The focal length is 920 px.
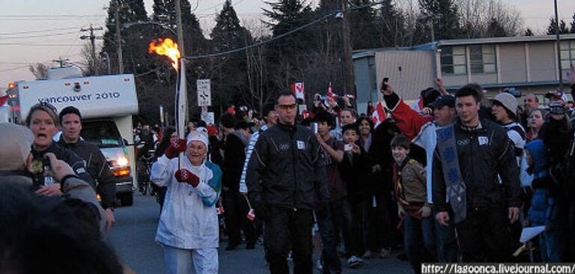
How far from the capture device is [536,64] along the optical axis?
66.1m

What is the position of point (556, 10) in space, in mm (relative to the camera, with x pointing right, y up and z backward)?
(13979, 6552, -47531)

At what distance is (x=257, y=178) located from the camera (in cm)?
906

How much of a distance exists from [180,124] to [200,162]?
55 cm

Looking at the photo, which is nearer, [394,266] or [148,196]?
[394,266]

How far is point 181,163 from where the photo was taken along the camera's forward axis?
8555mm

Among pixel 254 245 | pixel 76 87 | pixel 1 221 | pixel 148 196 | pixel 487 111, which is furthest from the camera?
pixel 148 196

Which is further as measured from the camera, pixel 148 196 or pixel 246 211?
pixel 148 196

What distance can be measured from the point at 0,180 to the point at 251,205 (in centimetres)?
723

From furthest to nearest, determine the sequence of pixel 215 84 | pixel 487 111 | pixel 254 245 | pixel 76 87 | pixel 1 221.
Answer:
pixel 215 84, pixel 76 87, pixel 254 245, pixel 487 111, pixel 1 221

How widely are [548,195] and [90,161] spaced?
13.4 ft

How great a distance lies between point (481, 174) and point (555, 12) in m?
42.2

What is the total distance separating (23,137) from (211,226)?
410 cm

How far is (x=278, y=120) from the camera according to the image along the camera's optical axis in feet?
31.1

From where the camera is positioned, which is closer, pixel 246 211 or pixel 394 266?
pixel 394 266

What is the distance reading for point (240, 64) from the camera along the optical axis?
254ft

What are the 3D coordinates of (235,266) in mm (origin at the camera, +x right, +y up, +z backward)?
(-730, -1812, -12844)

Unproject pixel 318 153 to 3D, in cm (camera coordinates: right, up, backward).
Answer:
(32, -16, -934)

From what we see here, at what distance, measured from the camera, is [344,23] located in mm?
26500

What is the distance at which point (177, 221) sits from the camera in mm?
8312

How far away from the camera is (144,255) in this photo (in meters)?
14.2

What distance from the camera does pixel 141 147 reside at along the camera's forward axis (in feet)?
88.2

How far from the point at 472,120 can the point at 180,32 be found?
94.1ft
